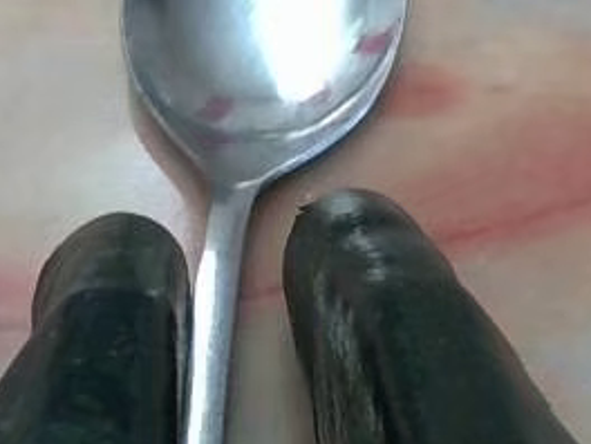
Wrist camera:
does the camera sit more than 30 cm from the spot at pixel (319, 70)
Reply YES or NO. NO
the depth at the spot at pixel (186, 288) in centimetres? Close to 10.4 cm.
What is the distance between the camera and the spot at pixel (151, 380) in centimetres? That's 6.9 cm.
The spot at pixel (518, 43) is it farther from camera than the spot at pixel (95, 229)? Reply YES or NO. YES
